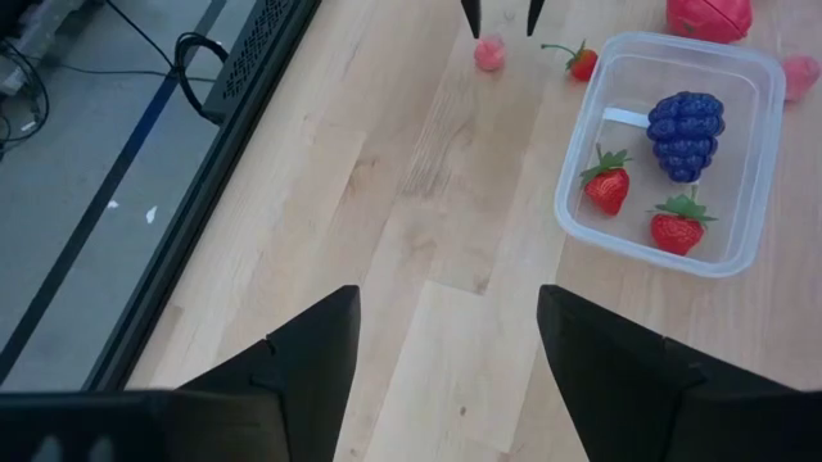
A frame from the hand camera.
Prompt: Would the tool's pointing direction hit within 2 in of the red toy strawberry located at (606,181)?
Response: nope

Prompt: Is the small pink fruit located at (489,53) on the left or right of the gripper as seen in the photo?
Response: right

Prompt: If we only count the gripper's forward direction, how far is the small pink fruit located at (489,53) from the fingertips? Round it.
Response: 12 in

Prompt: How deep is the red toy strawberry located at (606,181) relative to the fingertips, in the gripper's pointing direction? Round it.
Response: 8 in

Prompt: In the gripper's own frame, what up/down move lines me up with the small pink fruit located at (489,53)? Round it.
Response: up 3 in

